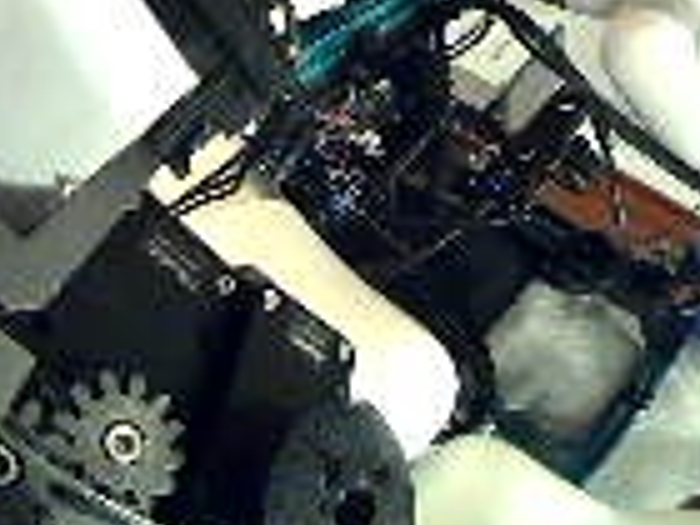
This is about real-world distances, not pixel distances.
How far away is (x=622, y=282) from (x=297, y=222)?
57.0 cm

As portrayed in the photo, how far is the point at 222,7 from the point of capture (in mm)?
76

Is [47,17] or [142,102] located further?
[142,102]

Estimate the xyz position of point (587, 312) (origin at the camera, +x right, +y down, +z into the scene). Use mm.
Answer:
(392, 126, 640)

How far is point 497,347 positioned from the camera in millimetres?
662

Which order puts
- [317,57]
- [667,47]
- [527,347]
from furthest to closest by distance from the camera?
[527,347] > [317,57] > [667,47]

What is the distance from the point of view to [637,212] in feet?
4.385

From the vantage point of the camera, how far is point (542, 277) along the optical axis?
2.234 feet

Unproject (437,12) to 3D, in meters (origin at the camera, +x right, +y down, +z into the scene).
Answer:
(0.120, -0.311, 0.412)

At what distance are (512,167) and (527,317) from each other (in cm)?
43.7

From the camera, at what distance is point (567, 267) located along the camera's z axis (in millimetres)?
643

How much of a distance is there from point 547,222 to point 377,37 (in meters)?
0.486

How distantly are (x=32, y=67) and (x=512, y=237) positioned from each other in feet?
2.432

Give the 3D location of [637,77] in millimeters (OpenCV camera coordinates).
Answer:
(271, -134, 272)

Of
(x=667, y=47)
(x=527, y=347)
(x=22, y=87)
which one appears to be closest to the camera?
(x=22, y=87)

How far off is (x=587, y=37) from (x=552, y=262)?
3.121 ft

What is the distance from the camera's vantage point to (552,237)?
67.4 cm

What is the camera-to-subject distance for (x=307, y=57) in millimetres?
371

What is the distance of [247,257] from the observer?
0.214m

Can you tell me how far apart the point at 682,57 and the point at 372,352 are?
0.345 meters

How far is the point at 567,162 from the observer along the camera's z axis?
26.3 centimetres

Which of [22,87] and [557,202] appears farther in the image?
[557,202]

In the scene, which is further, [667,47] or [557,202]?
[557,202]
